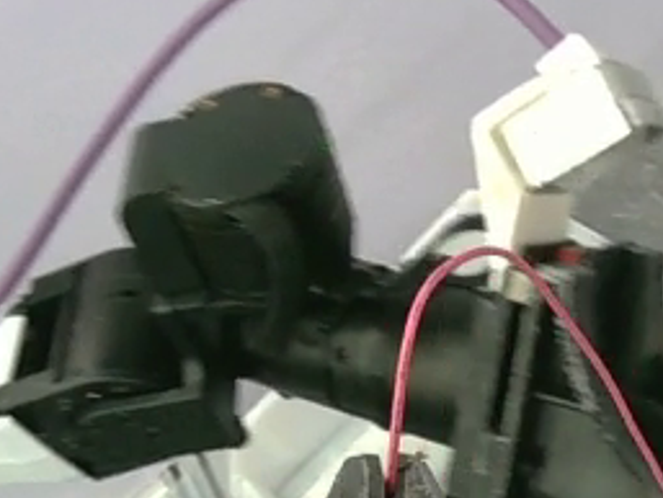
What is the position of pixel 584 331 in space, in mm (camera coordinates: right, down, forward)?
(74, 24, 290)

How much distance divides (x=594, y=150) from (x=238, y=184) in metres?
0.11

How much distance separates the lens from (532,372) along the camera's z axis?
296mm

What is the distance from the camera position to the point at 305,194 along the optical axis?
312 millimetres

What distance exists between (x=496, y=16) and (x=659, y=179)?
0.19 meters

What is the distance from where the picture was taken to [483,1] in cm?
84.1

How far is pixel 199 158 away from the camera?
1.043 feet

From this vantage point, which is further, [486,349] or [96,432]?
[96,432]

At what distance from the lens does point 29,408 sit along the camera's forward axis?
1.218 feet

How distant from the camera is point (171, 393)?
35.9cm

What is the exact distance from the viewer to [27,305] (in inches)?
15.66

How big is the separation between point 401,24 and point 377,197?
0.15 m

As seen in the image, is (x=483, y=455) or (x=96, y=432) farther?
(x=96, y=432)

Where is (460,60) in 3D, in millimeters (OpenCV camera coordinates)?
(109, -155, 858)

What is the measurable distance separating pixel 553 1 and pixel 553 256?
58.0cm

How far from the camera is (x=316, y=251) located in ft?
1.07

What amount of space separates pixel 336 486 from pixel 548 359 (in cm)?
18.1

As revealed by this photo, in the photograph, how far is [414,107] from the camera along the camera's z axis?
862 mm

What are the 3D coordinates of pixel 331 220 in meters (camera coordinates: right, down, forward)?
(0.001, -0.008, 0.326)

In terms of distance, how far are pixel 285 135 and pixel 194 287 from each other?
0.06 meters
